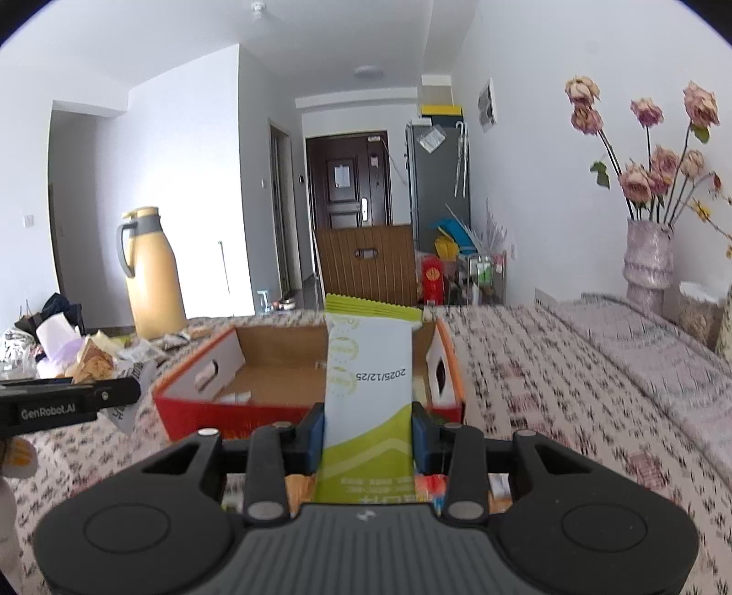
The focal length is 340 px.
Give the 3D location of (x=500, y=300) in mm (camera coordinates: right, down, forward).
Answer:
(894, -201, 2157)

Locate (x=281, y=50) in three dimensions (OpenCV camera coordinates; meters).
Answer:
(-0.831, -2.727, 2.391)

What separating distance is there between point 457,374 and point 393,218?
470.5 cm

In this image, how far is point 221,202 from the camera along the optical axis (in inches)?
104.06

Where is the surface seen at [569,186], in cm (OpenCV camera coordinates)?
(81.5, -58.2, 110.3)

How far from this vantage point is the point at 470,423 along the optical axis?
1.213 ft

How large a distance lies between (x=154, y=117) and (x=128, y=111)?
44.5cm

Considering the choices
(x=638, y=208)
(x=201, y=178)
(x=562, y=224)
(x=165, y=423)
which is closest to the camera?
(x=165, y=423)

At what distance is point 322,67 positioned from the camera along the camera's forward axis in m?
2.967

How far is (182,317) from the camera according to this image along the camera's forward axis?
75.1cm

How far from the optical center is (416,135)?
9.092 feet

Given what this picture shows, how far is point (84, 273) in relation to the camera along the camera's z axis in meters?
2.912

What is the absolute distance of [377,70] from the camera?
10.302ft

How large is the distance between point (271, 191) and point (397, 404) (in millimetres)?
3693

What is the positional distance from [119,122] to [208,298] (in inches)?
89.29

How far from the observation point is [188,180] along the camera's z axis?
2569mm

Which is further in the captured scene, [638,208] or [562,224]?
[562,224]

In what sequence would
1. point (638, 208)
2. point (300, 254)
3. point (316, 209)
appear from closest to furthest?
1. point (638, 208)
2. point (300, 254)
3. point (316, 209)

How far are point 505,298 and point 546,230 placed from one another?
0.750m

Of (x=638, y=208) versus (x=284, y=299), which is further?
(x=284, y=299)

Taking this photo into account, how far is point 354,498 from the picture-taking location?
10.6 centimetres

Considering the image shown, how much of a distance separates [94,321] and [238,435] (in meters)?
4.221

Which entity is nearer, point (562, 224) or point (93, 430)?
point (93, 430)
